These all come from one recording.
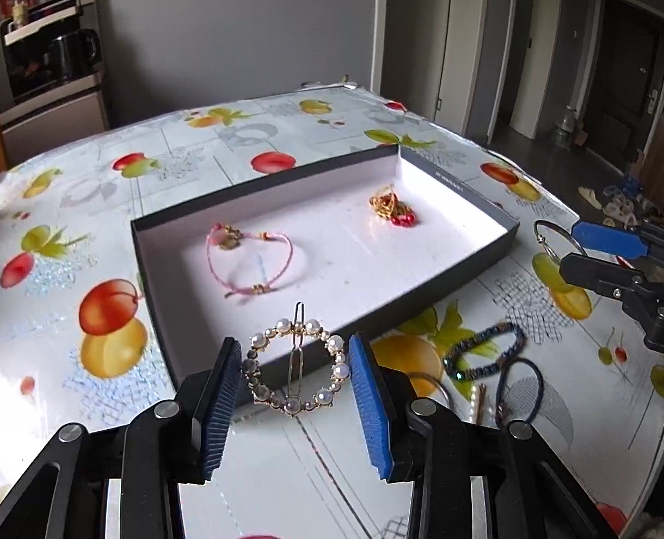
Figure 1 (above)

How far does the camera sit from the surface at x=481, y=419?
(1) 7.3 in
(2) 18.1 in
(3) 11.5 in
1
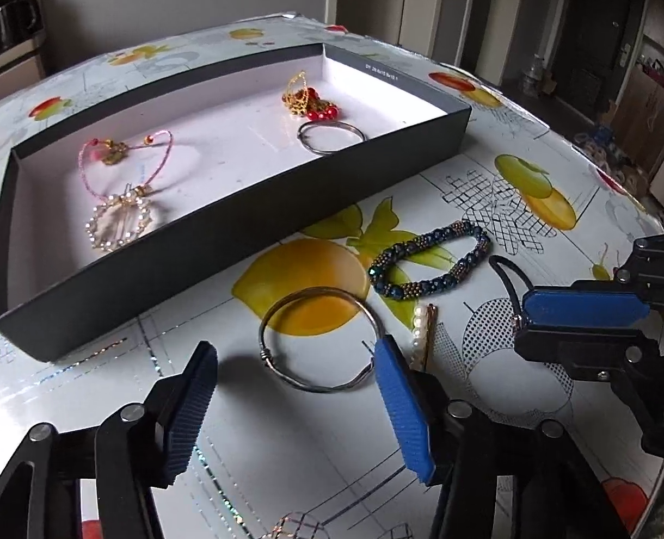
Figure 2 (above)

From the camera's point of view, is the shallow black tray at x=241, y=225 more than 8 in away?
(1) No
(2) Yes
1
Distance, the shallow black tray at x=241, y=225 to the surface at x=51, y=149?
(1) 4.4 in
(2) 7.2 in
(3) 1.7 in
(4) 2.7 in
2
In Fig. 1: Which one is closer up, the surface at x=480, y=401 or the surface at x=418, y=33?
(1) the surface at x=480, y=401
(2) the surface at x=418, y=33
1
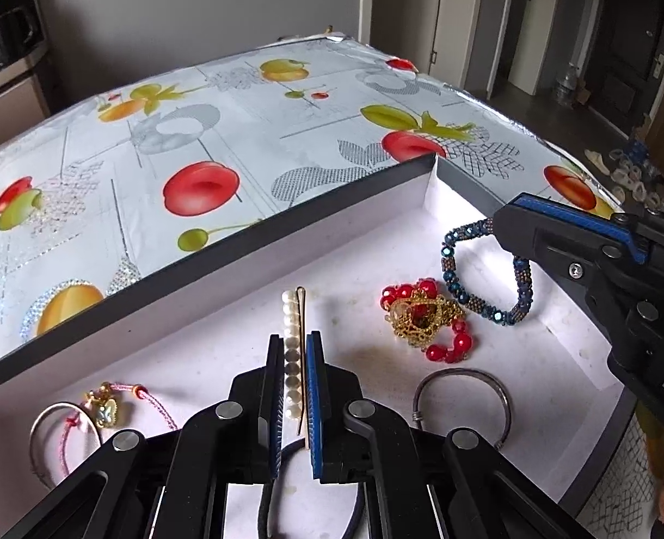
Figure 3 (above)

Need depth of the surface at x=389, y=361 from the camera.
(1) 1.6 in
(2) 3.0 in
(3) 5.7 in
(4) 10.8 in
3
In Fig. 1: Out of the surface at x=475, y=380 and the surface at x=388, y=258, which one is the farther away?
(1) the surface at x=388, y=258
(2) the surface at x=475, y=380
1
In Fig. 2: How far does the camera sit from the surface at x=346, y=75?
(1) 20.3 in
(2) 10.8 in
2
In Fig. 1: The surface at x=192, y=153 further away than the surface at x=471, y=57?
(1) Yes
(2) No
2
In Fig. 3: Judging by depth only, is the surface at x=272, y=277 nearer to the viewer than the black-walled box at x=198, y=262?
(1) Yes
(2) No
2
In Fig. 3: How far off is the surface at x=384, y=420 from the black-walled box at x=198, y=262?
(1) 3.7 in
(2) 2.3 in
1
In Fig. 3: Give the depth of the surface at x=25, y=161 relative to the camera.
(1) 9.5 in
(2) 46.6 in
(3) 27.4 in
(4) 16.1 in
1
